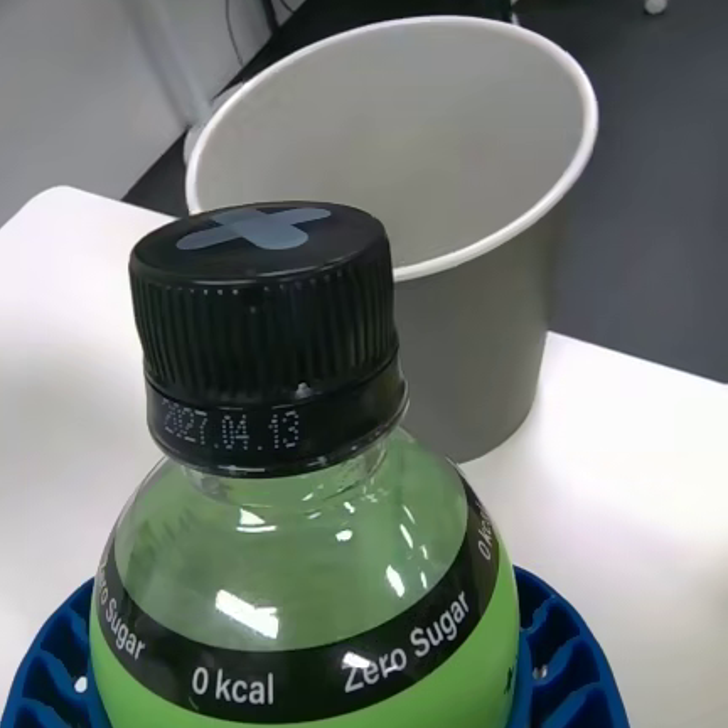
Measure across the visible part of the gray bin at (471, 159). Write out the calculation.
Real size ~ 20.8 cm
Edges: (299, 52), (548, 301)
Size in the image = sqrt((548 - 299)**2 + (301 - 52)**2) = 352 px
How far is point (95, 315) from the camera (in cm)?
64.8
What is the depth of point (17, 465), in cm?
56.4
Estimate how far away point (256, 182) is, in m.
0.411
